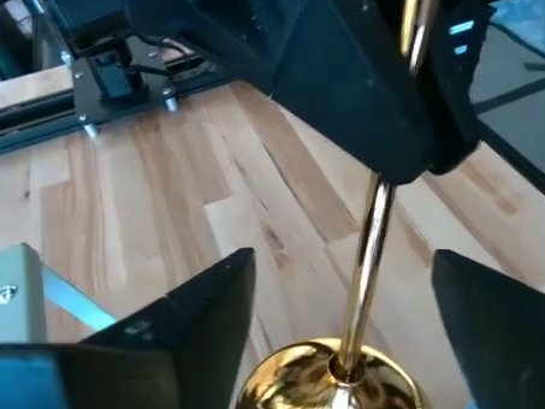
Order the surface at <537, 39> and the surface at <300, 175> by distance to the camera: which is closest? The surface at <300, 175>.
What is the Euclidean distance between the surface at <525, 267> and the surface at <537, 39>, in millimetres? ~2282 mm.
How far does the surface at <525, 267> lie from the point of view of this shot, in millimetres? ~320 mm.
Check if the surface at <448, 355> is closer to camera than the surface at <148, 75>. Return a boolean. True
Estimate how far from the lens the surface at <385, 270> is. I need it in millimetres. ~341 mm.
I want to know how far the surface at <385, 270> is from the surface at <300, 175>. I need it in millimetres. ~146 mm.
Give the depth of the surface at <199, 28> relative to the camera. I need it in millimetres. ~98 mm.
